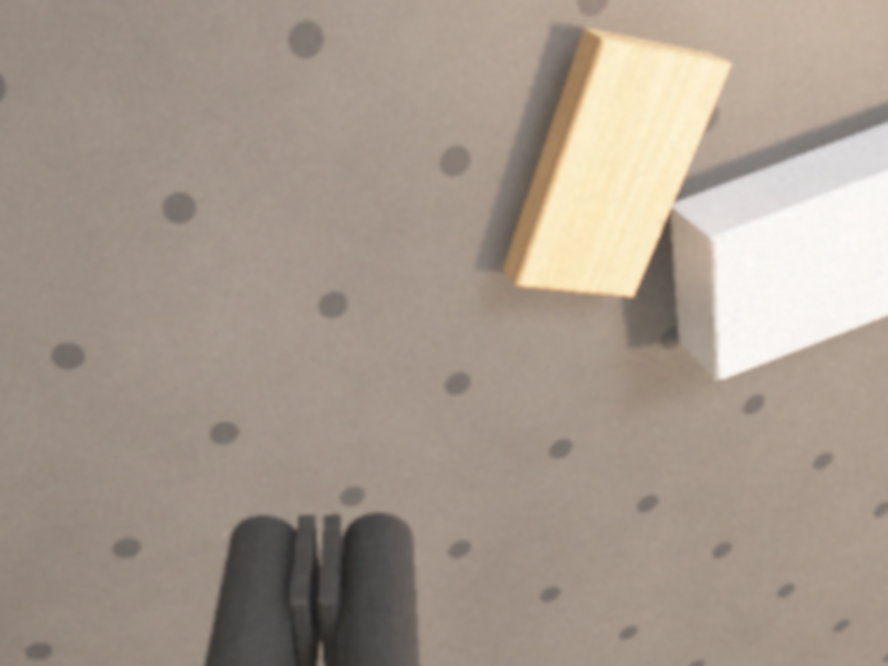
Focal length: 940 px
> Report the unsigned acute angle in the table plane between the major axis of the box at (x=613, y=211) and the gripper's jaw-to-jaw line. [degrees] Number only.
74
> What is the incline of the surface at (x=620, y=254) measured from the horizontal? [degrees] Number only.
0
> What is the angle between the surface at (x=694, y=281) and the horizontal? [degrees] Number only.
90
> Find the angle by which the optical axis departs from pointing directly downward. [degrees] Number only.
37
